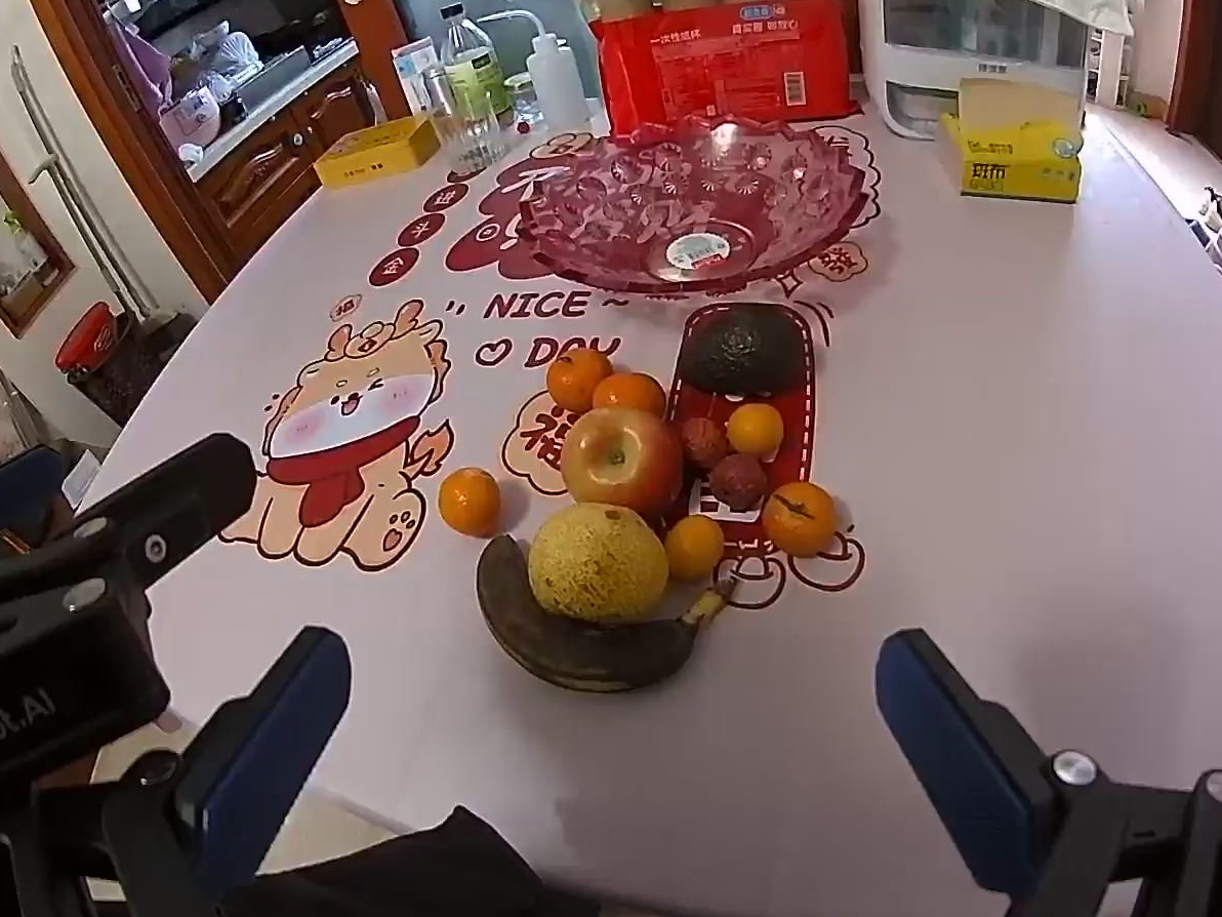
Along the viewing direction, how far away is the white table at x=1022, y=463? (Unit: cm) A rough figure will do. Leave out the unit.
33

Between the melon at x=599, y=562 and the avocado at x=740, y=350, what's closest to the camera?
melon

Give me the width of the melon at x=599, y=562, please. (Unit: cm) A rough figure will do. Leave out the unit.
7

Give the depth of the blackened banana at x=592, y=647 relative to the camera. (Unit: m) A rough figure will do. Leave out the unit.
0.29

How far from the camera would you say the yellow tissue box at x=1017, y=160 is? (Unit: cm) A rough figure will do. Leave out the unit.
45

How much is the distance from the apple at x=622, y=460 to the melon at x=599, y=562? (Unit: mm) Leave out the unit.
73

